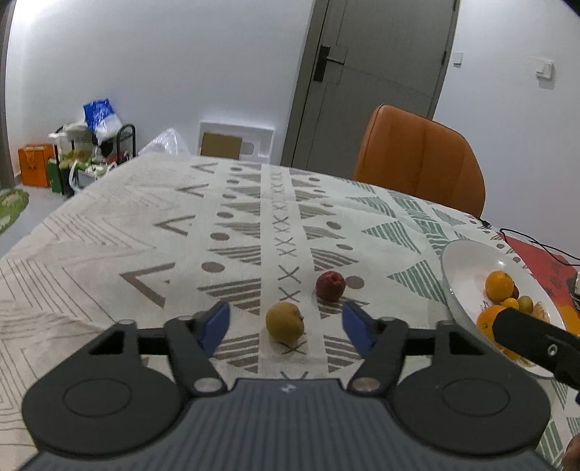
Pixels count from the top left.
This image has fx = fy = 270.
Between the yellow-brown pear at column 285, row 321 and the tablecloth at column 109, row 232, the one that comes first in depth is the yellow-brown pear.
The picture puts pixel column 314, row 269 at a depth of 24.0 cm.
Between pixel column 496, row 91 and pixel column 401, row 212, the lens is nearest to pixel column 401, row 212.
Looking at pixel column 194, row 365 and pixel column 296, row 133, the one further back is pixel column 296, row 133.
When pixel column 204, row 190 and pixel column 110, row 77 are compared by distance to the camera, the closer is pixel column 204, row 190.
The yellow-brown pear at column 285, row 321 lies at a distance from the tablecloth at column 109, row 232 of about 19.9 cm.
